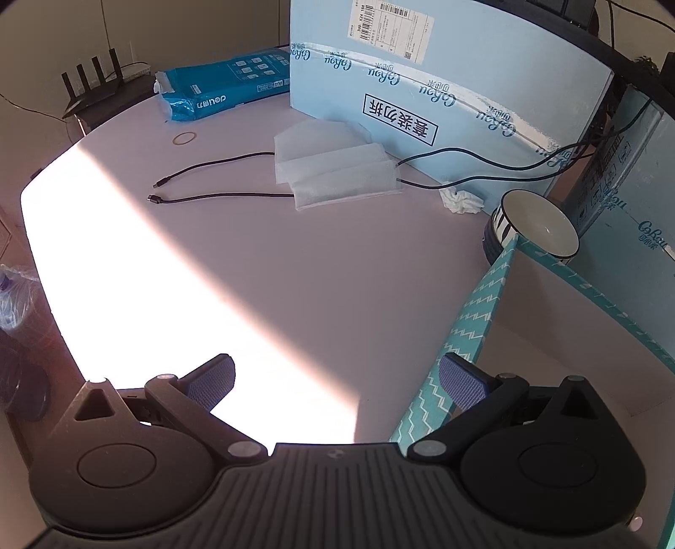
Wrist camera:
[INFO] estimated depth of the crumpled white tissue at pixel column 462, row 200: 38.4 cm
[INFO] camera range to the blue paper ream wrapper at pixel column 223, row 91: 49.4 cm
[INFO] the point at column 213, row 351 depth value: 27.7 cm
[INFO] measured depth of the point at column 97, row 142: 47.5 cm
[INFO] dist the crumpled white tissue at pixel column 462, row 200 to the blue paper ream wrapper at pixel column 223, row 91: 47.4 cm
